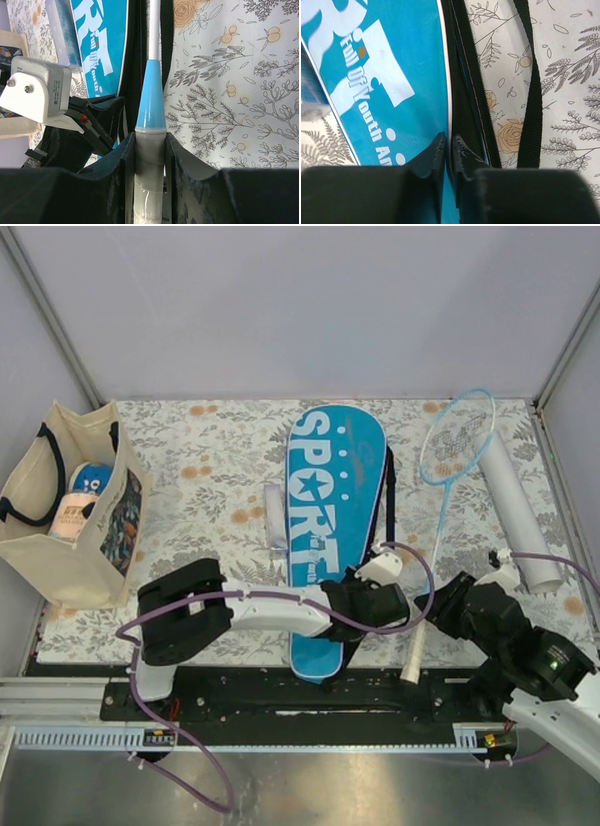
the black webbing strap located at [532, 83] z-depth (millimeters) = 150
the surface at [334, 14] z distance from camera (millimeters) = 188
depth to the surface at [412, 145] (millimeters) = 161
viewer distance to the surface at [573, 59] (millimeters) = 141
